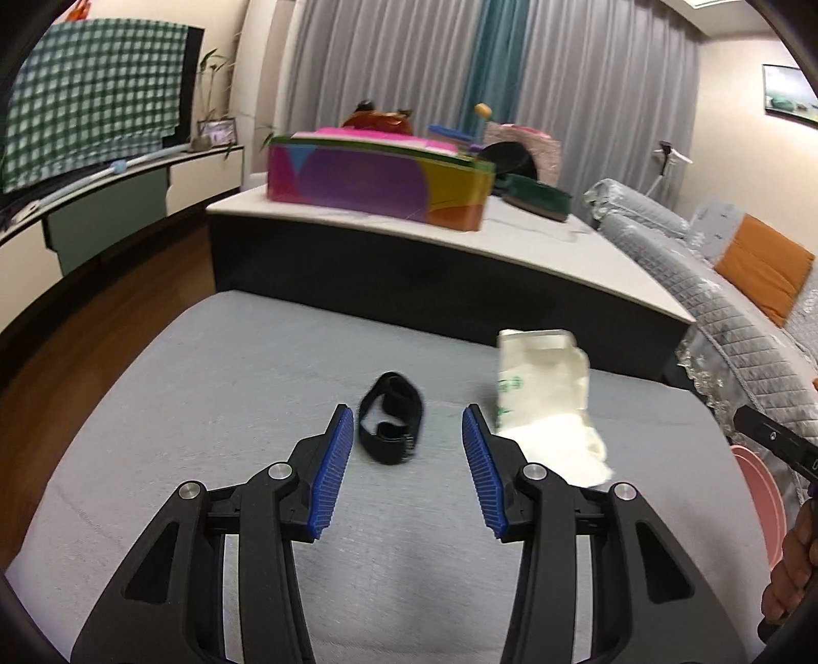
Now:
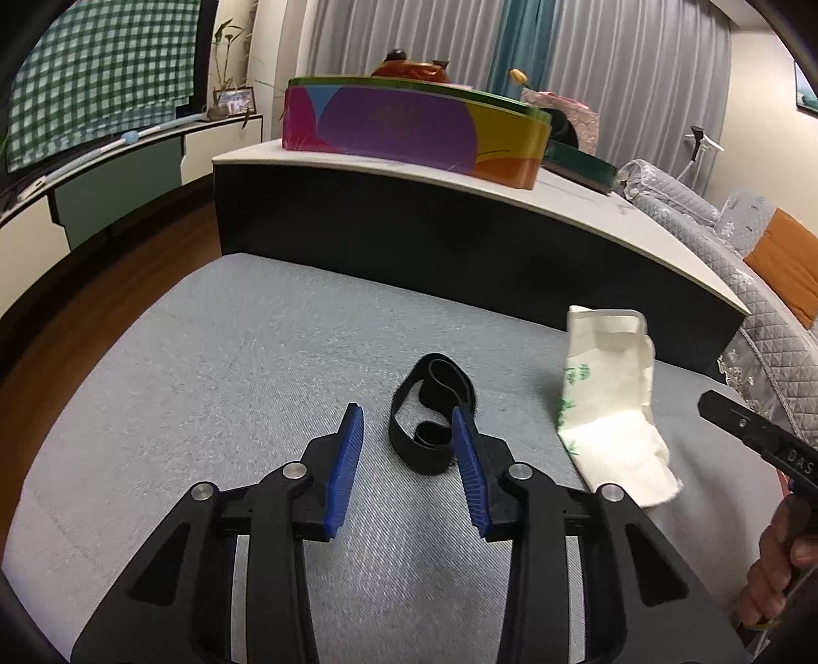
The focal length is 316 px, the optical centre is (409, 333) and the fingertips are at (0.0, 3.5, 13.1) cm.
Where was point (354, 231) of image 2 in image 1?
[327, 273]
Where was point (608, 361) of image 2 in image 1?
[540, 373]
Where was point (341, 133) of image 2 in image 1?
[315, 188]
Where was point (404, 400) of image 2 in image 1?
[368, 410]
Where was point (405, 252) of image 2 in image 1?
[370, 289]
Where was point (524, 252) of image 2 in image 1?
[469, 286]
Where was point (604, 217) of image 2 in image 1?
[546, 250]
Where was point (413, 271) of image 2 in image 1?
[377, 304]
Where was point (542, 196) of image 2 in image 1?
[488, 236]
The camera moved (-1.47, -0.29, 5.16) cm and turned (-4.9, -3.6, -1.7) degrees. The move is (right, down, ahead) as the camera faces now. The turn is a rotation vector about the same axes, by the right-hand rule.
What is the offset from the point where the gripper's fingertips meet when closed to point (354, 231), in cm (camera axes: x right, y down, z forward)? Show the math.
Same point in image 1: (327, 273)
Lens distortion: too large to triangulate
Depth ~ 24.6 cm
Right of the camera ~ -4.5 cm
Down from the camera ~ -8.3 cm
From the fingertips = (right, down, depth) - fingertips = (-4.5, -8.3, 24.6) - (0.0, 3.5, 13.1) = (-4.5, -11.8, 11.5) cm
Is that point where the fingertips would close? no
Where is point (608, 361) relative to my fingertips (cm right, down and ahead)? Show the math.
Same point in image 1: (540, 373)
Lens distortion: too large to triangulate
Depth ~ 18.3 cm
Right of the camera ~ 13.5 cm
Down from the camera ~ 1.9 cm
From the fingertips = (right, down, depth) - fingertips = (13.5, 1.9, 18.3) - (0.0, 3.5, 13.1) = (13.5, -1.6, 5.2) cm
Is that point where the fingertips would close? no
